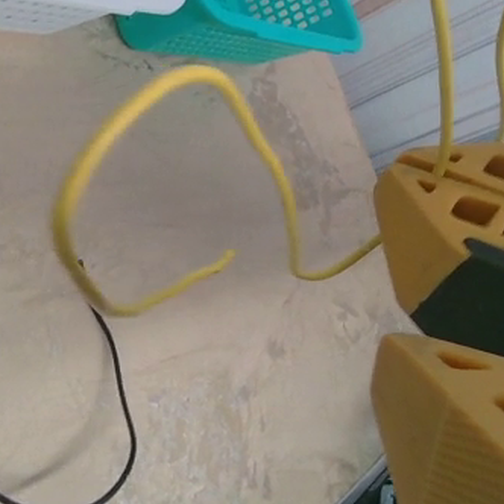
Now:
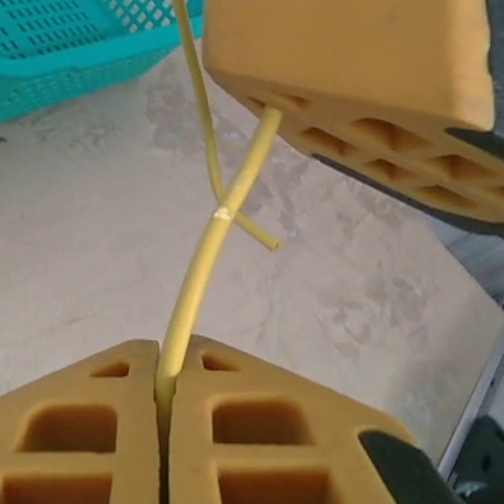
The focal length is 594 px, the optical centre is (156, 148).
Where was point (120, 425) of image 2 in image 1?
on the gripper
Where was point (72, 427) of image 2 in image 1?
on the gripper
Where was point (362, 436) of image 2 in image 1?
on the gripper
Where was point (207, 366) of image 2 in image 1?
on the gripper
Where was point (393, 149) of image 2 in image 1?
moved
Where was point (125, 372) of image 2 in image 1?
on the gripper
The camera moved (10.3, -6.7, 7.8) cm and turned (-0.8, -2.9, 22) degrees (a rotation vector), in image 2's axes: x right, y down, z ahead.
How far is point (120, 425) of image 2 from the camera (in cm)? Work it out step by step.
In image 1: it moves with the camera, so can't triangulate
Estimated depth ≈ 6.6 cm
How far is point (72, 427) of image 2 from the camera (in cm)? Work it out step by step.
In image 1: it moves with the camera, so can't triangulate
Estimated depth ≈ 7.3 cm
